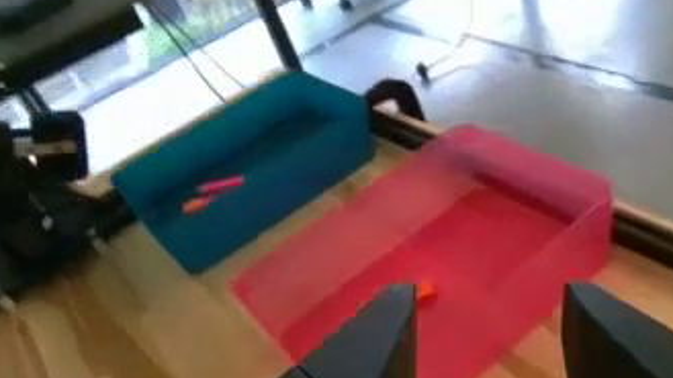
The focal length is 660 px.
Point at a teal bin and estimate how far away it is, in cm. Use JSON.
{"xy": [313, 152], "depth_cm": 68.8}
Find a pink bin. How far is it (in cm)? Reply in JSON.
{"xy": [483, 221], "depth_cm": 60.1}
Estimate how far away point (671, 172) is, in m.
2.00
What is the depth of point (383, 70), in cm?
313.9
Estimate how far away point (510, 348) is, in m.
0.48
